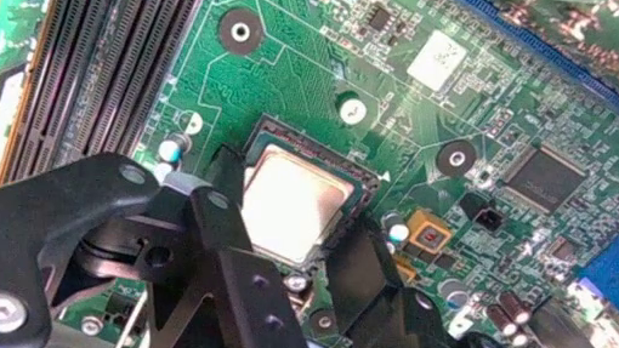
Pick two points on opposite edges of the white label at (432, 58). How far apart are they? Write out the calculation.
Real size ≈ 1.1 cm
Opposite edges: (420, 50), (452, 72)
Apparent size = √((452 − 420)² + (72 − 50)²) = 39 px
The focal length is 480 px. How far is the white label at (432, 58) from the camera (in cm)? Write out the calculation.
Distance from the camera = focal length × real size ÷ apparent size = 480 × 1.1 ÷ 39 = 13.5 cm
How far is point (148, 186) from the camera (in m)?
0.102
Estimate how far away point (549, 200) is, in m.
0.155
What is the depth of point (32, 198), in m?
0.084
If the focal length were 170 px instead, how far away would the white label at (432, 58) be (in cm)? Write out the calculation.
Distance from the camera = focal length × real size ÷ apparent size = 170 × 1.1 ÷ 39 = 4.8 cm
